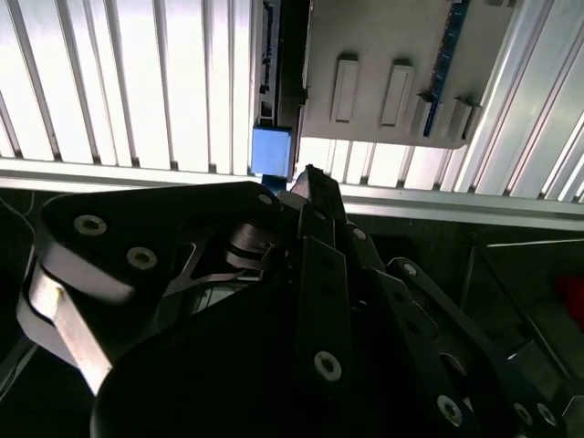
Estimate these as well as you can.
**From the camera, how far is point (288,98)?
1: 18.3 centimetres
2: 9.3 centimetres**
1

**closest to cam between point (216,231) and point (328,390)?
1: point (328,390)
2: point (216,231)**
1

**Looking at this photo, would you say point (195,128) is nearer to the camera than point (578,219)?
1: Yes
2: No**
1

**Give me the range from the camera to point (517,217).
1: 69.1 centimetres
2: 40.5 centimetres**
2

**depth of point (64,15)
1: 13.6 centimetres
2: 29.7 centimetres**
2

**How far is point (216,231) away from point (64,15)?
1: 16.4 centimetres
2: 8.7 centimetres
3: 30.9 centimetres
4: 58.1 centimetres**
3

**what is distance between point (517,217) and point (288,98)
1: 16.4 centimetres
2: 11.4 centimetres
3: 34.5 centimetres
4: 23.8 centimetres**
3

